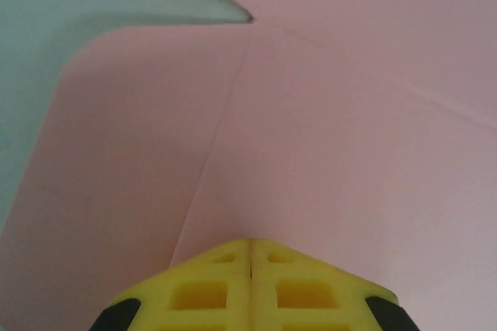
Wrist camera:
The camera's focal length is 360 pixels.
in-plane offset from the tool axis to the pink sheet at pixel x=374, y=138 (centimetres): right: 3.7, then up: 2.2
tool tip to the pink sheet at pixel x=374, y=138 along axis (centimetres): 2.6
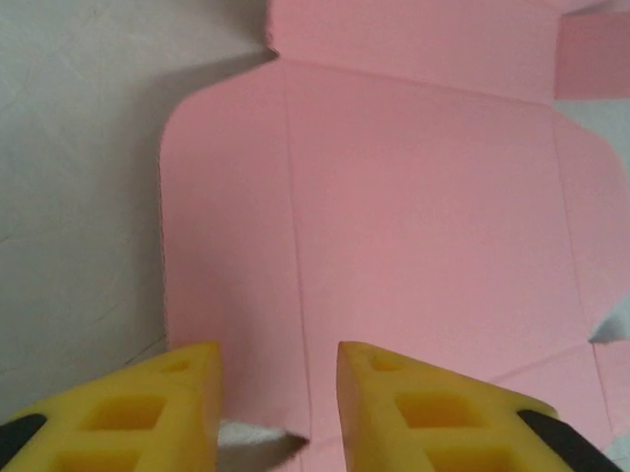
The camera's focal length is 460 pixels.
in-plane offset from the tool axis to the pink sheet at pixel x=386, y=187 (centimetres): right: 3.4, then up: 1.3
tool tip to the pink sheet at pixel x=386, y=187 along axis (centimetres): 5.9
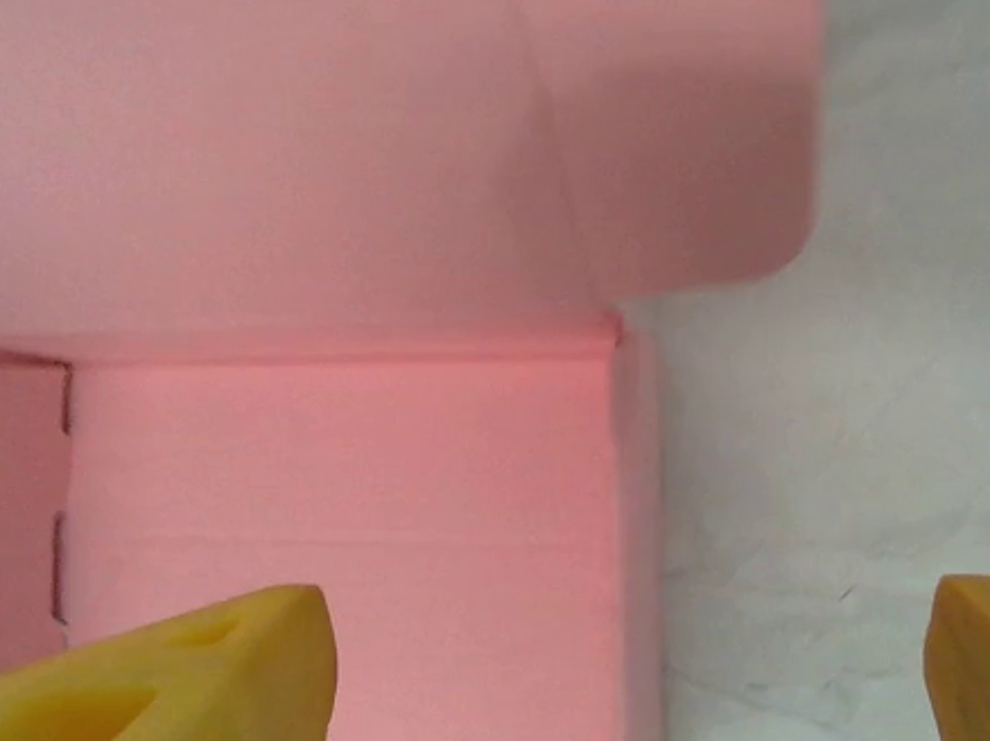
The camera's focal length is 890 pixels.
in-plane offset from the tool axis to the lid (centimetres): left: 3.7, then up: 5.0
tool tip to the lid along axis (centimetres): 5.3
